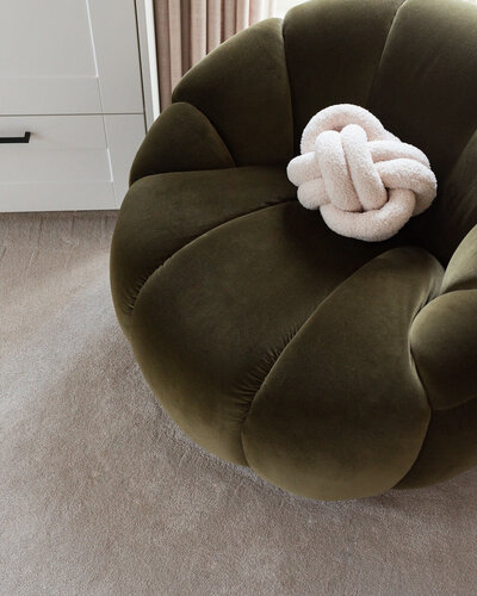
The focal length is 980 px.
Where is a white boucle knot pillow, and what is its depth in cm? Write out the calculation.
Location: (360, 174)
Opposite edges: (303, 134), (417, 213)
Size in the image = √((417 − 303)² + (213 − 134)²) = 139 px
True size ≈ 26.0 cm
Depth = focal length × true size ÷ size in the image = 980 × 26.0 ÷ 139 = 183.3 cm
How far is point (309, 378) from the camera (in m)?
1.633
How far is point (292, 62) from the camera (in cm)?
203.1
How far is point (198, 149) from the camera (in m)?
2.031
